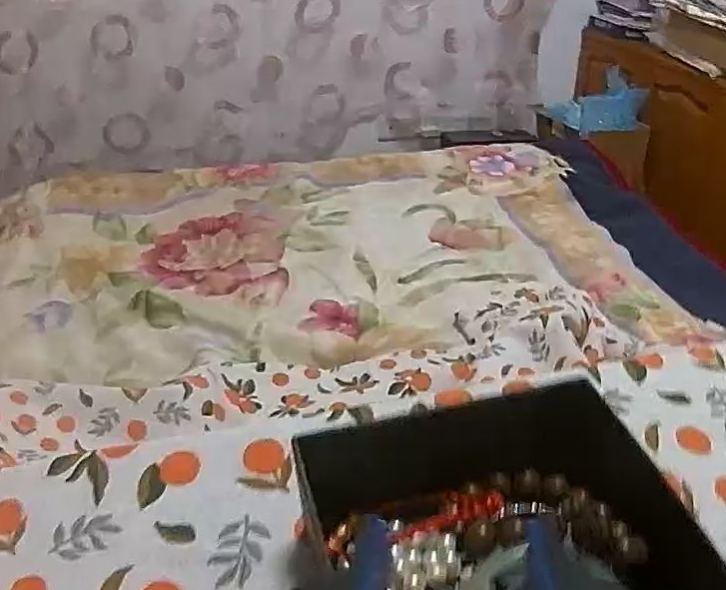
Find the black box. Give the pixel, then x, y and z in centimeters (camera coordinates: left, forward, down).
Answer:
[671, 500], at (-11.2, 19.5, 7.4)

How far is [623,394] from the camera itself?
0.323 meters

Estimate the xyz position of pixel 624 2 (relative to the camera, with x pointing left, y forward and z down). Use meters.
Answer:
(-0.871, 1.868, -1.076)

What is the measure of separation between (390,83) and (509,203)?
3.276 ft

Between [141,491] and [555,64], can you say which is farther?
[555,64]

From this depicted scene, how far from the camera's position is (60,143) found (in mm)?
1804

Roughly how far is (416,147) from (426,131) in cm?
6.9

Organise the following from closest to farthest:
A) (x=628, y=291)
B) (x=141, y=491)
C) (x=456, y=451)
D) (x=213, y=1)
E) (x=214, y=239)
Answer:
(x=456, y=451) → (x=141, y=491) → (x=628, y=291) → (x=214, y=239) → (x=213, y=1)

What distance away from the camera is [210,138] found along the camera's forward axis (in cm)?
195.9

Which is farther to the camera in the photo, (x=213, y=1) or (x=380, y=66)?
(x=380, y=66)

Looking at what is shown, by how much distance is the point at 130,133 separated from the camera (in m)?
1.866

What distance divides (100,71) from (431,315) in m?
1.476

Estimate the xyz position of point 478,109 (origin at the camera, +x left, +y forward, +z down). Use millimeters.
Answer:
(-391, 2094, -668)

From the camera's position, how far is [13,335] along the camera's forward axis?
2.627 feet

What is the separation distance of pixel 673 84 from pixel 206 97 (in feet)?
4.790

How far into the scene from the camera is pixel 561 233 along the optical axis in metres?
1.085

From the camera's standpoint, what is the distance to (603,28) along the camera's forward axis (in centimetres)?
198.6

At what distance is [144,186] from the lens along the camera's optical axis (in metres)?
1.259

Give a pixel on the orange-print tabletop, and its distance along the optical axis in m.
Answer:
(62,570), 0.231 m
